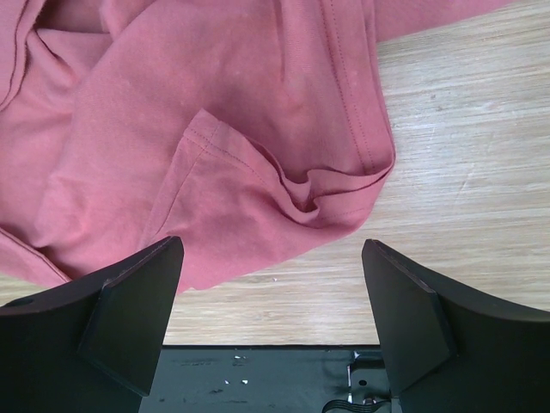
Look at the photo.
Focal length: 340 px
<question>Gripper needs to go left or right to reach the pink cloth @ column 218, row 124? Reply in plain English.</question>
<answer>Pretty sure it's left.</answer>
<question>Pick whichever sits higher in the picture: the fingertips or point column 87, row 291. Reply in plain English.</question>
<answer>The fingertips are higher in the picture.</answer>
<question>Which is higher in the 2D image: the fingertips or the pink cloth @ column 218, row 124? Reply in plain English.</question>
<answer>In the 2D image, the pink cloth @ column 218, row 124 appears higher than the fingertips.</answer>
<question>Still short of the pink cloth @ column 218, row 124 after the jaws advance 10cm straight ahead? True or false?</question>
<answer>false</answer>
